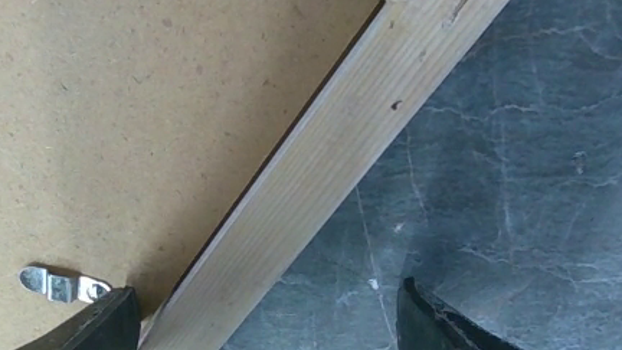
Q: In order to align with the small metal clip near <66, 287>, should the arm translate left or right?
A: left
